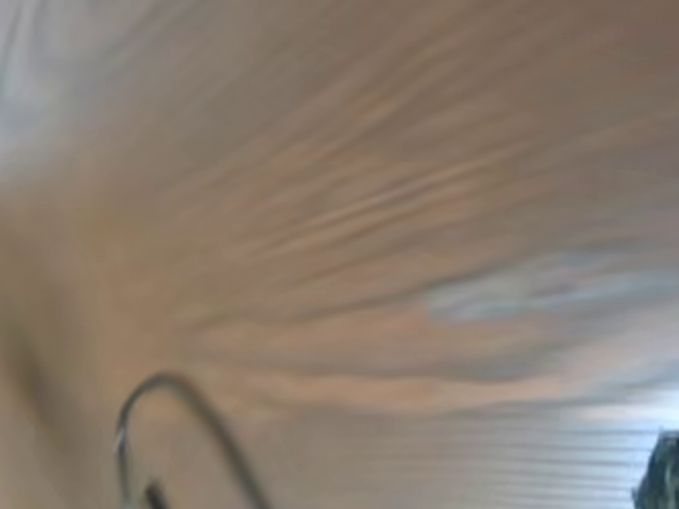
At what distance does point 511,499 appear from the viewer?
241 mm

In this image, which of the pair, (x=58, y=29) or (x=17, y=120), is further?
(x=17, y=120)

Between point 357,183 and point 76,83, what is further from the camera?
point 76,83

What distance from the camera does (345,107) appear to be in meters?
0.25

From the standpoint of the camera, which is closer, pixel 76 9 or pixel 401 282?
pixel 401 282

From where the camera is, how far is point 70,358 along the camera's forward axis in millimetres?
500

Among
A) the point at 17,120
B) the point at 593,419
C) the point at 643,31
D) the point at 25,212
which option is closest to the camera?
the point at 643,31

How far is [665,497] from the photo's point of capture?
86 millimetres

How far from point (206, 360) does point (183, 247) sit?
0.209 feet

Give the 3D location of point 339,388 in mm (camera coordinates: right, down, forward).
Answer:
(0, 59, 291)

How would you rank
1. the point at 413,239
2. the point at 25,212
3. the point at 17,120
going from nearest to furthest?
the point at 413,239 < the point at 17,120 < the point at 25,212

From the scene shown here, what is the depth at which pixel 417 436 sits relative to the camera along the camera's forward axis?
0.27 metres

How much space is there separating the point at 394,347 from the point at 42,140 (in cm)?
30.8

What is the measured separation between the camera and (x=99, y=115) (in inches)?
14.90

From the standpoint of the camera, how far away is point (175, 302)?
1.215ft

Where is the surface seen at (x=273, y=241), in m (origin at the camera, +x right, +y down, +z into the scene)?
(-0.030, -0.006, 0.298)

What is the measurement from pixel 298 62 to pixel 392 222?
0.07 meters

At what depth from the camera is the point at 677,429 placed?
7.64 inches

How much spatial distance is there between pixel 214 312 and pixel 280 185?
94 millimetres

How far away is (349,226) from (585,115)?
10.1 cm

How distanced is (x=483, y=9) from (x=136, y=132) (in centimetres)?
21.4

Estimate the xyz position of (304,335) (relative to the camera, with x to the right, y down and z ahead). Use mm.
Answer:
(-16, 37, 299)

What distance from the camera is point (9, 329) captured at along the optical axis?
0.59 meters
